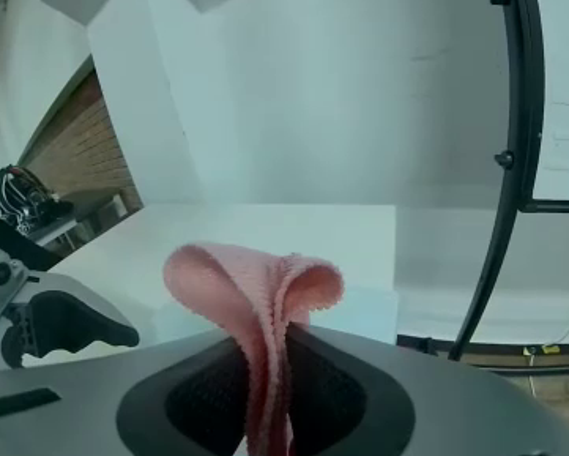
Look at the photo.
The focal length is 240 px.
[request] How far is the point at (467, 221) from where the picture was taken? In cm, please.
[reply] The point at (467, 221) sits about 57.6cm away.
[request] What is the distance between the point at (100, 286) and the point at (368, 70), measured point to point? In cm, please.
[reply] Roughly 76.7cm.
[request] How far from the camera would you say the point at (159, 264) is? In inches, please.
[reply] I'd say 17.8in.
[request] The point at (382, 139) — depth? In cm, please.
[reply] Maybe 56.2cm.
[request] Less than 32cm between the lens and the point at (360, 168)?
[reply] No
